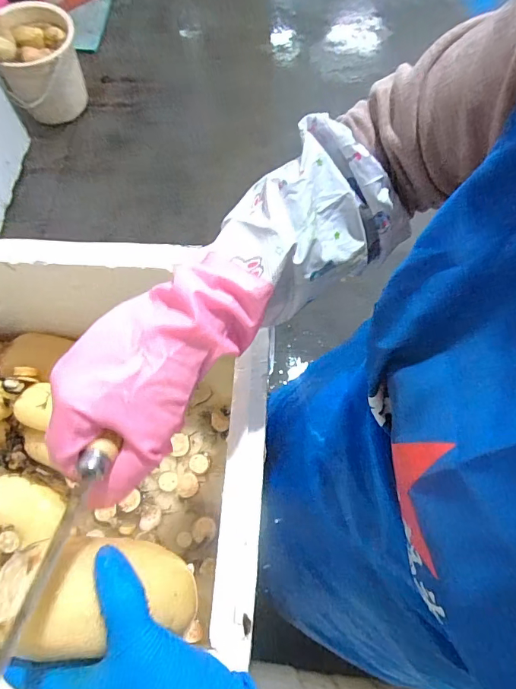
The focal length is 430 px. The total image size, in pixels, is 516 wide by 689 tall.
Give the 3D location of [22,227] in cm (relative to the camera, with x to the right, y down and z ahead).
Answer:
(-87.2, -43.4, 160.1)

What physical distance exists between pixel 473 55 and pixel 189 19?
7.802 ft

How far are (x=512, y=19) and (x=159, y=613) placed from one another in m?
0.371

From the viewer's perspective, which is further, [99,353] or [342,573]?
[342,573]

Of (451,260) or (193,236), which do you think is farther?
(193,236)

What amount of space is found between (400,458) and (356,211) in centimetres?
16.2

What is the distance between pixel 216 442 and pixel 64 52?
144.3 cm

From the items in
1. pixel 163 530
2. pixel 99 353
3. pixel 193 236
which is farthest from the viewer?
pixel 193 236

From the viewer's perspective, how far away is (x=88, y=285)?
49.1cm

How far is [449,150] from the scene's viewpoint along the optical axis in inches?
10.10

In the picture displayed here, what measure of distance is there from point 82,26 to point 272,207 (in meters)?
2.061

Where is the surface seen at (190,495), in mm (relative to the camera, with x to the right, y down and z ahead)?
(-96, 212, 606)

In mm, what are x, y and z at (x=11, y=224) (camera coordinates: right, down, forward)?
(-892, -432, 1566)

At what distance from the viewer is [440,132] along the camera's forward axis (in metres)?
0.254

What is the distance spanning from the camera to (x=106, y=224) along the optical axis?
1848mm

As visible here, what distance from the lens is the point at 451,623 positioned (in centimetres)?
21.5

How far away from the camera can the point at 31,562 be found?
9.32 inches

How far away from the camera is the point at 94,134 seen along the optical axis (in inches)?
68.72

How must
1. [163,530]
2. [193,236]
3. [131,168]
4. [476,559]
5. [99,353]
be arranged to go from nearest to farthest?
[476,559]
[99,353]
[163,530]
[131,168]
[193,236]

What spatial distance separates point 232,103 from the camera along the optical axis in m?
1.897

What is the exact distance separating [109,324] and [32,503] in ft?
1.350

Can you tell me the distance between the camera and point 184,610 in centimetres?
26.8
